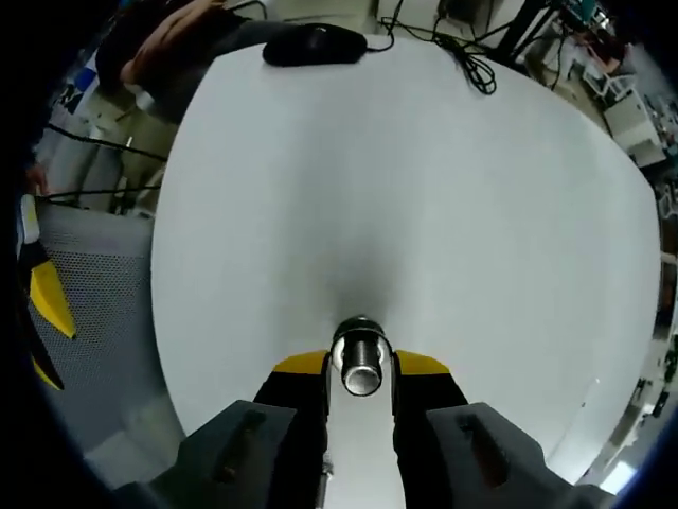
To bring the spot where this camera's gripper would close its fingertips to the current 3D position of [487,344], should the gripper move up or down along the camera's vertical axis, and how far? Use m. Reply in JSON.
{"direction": "down", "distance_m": 0.022}

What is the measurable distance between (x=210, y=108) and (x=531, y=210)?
34.7 centimetres

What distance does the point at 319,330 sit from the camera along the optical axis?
0.158 m

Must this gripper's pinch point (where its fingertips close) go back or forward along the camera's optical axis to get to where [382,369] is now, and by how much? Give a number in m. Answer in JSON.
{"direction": "forward", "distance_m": 0.029}

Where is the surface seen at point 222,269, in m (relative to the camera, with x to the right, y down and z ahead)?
(-0.108, 0.013, 0.161)

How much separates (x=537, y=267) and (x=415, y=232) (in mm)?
130

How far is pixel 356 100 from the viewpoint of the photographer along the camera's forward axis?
0.168m

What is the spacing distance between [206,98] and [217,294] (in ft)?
0.735

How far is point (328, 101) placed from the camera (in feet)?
0.551

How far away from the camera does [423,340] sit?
0.157 meters

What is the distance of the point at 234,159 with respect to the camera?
0.166m

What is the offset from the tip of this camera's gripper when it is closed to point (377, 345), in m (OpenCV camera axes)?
(0.002, -0.002, -0.004)

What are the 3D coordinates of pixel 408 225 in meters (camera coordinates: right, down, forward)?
(0.039, -0.021, 0.162)

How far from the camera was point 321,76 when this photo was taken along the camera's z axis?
17.0 centimetres

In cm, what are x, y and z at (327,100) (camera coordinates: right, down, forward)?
(-2.5, -13.8, 16.8)

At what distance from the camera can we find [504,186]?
0.537 ft

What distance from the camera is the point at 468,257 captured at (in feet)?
0.526

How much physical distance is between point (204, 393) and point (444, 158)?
1.032 feet

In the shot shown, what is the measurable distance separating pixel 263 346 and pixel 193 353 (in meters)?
0.084

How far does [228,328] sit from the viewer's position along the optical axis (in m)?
0.158

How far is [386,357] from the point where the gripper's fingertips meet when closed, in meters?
0.011

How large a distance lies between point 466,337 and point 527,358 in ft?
0.288
